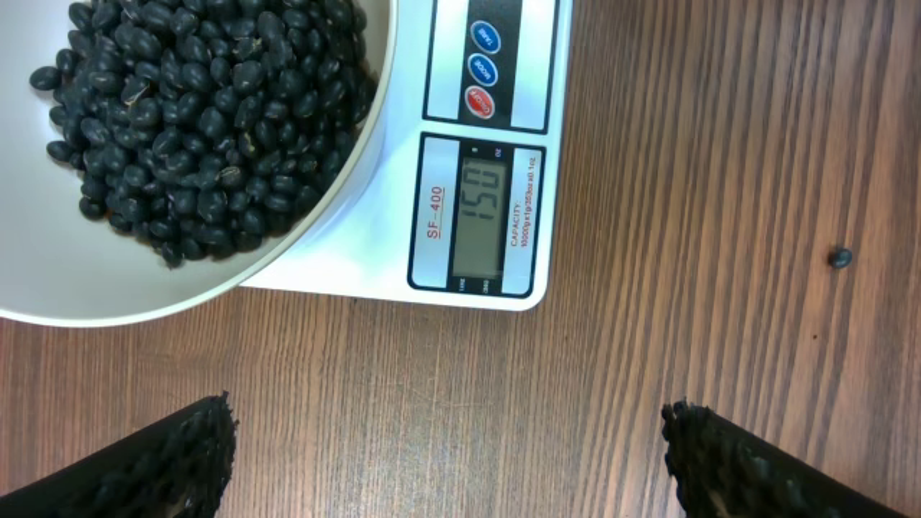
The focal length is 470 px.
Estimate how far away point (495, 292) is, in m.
0.206
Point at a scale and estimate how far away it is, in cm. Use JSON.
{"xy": [439, 239], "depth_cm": 20.2}
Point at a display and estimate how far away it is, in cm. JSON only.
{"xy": [478, 236], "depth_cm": 20.4}
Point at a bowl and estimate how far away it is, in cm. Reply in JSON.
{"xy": [84, 279], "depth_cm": 15.0}
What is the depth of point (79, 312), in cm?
12.6
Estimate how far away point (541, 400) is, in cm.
22.2
